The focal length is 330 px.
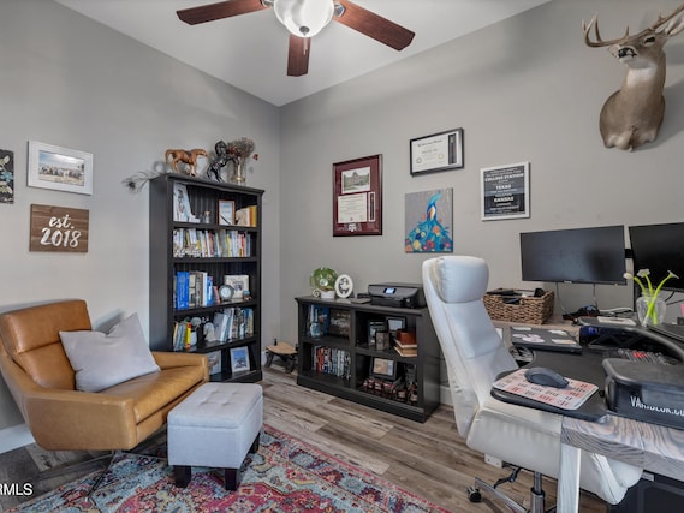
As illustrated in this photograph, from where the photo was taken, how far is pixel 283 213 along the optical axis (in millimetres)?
3860

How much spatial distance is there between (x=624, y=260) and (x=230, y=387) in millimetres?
2336

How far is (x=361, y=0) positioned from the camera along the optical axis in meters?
2.29

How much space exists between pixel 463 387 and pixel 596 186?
173 cm

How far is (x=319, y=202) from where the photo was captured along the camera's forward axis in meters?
3.57

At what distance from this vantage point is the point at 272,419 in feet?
7.89

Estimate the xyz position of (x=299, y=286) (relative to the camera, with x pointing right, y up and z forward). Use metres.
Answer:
(-0.48, -0.33, 3.71)

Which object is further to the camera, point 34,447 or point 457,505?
point 34,447

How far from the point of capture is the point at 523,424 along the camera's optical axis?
115cm

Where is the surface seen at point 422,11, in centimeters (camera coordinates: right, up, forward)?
(57, 176, 241)

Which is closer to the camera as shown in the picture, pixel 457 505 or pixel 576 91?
pixel 457 505

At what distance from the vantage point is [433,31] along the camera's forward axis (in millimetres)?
2646

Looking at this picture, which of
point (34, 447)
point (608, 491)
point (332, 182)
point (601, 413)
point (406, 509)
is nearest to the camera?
point (601, 413)

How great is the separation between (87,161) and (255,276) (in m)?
1.60

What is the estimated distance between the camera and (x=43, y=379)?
71.6 inches

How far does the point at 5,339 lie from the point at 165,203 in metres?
1.27

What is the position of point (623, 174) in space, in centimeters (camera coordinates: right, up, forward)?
(173, 50, 212)

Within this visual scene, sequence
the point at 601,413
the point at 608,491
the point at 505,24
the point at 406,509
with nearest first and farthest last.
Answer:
the point at 601,413 < the point at 608,491 < the point at 406,509 < the point at 505,24

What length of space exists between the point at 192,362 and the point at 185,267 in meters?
1.03

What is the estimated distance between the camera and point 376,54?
292 centimetres

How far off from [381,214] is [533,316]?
1.55 metres

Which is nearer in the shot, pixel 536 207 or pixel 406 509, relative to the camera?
pixel 406 509

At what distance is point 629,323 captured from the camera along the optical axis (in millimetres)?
1434
